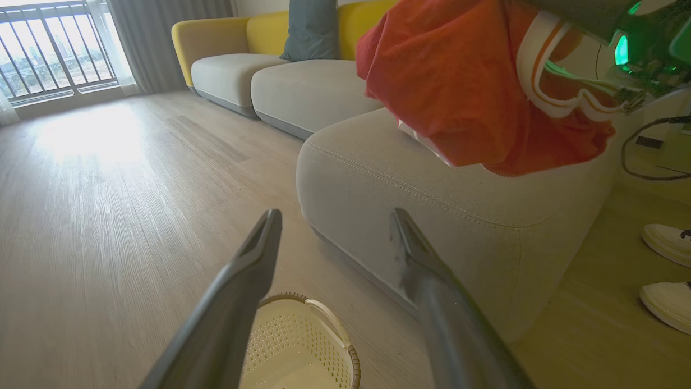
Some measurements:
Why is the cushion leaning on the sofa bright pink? It's not pink; it's dark grey-blue.
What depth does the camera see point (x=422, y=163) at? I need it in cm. 47.5
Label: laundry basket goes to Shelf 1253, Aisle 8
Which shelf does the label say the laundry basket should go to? Shelf 1253
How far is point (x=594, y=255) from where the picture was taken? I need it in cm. 75.8
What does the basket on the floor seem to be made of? Probably plastic
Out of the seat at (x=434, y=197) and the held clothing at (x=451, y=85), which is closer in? held clothing
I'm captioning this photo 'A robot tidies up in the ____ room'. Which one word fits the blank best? Living
